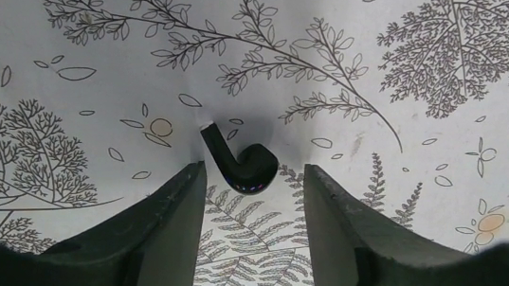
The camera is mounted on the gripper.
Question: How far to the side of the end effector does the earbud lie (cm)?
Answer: 0.1 cm to the left to line up with the earbud.

